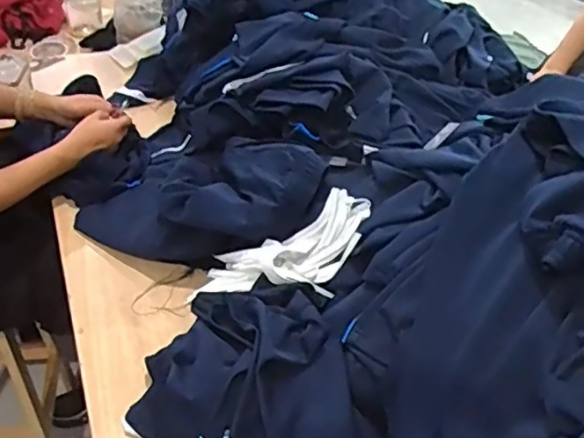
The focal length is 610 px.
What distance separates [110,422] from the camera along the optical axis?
2.296ft

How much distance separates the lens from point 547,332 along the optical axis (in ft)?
2.03

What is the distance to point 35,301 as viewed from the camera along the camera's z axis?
3.659 feet

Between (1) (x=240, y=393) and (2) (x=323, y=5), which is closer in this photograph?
(1) (x=240, y=393)

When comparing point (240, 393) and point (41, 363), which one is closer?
point (240, 393)

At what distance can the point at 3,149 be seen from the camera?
4.257ft

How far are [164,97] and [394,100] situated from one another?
0.55 meters

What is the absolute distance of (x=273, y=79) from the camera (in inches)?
41.33

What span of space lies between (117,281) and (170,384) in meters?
0.27

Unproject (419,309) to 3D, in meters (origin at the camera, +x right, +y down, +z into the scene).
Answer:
(0.148, 0.105, 0.722)

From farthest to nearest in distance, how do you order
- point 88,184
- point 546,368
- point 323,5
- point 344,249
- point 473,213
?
point 323,5, point 88,184, point 344,249, point 473,213, point 546,368

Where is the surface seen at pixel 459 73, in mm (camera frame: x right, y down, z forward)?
(358, -312, 1339)

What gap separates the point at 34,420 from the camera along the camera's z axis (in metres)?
1.54

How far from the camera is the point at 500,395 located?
62.1 cm

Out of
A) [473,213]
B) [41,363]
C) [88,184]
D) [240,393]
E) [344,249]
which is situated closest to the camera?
[240,393]

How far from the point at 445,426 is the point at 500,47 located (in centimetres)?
118.3

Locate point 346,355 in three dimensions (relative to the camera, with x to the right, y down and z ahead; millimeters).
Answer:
(65, 163, 735)

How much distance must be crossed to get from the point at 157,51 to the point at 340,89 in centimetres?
62.5

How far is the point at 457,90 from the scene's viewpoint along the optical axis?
124.9 centimetres

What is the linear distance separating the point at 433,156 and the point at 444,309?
0.26 metres

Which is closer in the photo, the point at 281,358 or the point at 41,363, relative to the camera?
the point at 281,358

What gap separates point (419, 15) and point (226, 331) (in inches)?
34.97

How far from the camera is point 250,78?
106.9 cm
